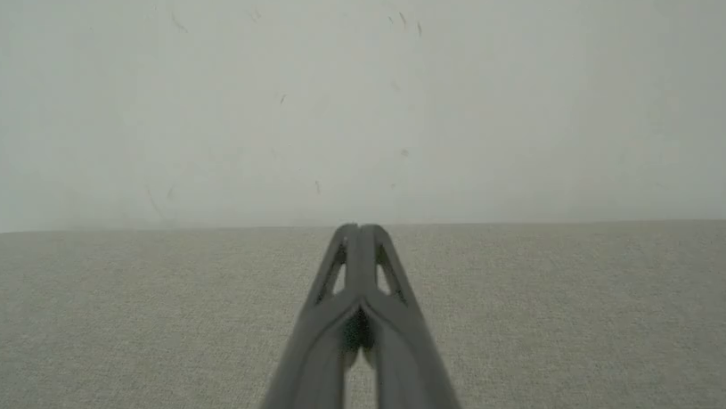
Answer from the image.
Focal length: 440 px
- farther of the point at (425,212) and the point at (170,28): The point at (425,212)
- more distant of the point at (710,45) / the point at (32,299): The point at (710,45)
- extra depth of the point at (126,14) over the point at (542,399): 269 mm
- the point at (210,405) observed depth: 274 mm
